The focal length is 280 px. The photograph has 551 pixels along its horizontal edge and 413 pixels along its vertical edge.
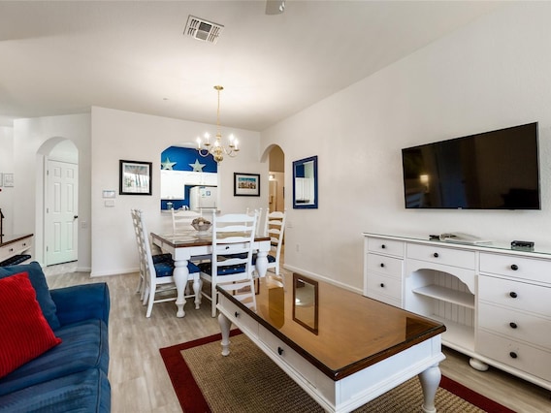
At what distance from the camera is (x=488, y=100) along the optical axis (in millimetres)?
2284

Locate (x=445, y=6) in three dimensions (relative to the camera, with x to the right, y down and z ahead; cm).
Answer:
(138, -162, 221)

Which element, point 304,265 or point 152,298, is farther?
point 304,265

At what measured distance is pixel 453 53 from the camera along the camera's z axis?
2.53m

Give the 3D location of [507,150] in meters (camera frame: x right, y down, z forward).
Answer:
(1.74, -0.42, 2.03)

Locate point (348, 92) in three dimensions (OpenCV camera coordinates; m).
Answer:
(0.99, -1.53, 3.74)

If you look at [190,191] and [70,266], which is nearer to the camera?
[70,266]

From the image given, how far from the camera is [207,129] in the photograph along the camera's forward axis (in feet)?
18.2

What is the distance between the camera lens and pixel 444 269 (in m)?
2.11

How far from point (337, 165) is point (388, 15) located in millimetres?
1944

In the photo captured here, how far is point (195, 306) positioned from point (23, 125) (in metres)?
4.86

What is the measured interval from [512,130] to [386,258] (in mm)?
1407

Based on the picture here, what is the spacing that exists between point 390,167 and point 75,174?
622 cm

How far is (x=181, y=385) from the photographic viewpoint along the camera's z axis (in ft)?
5.96

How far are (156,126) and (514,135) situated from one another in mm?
5037

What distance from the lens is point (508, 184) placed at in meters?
2.04

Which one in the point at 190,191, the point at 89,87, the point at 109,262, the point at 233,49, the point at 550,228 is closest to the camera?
the point at 550,228

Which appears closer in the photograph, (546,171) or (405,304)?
(546,171)

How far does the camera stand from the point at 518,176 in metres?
1.98

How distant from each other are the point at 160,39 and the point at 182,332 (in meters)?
2.75

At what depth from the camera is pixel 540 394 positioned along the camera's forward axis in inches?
65.1

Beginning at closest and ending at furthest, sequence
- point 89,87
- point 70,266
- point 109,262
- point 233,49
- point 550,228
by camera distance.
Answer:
point 550,228
point 233,49
point 89,87
point 109,262
point 70,266

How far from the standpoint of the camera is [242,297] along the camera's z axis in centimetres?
197
